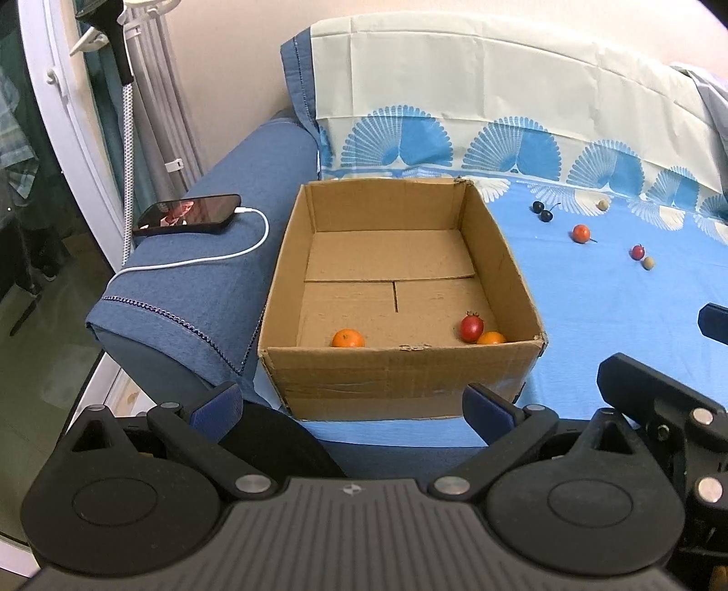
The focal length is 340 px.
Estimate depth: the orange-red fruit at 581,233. Roughly 22.3 in from the viewpoint.
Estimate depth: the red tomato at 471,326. Roughly 16.0 in from the viewpoint.
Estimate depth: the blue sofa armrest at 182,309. Roughly 13.0 in from the viewpoint.
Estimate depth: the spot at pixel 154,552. Roughly 1.4 in from the viewpoint.
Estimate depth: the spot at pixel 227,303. Roughly 14.8 in from the viewpoint.
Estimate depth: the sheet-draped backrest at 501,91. Roughly 24.9 in from the viewpoint.
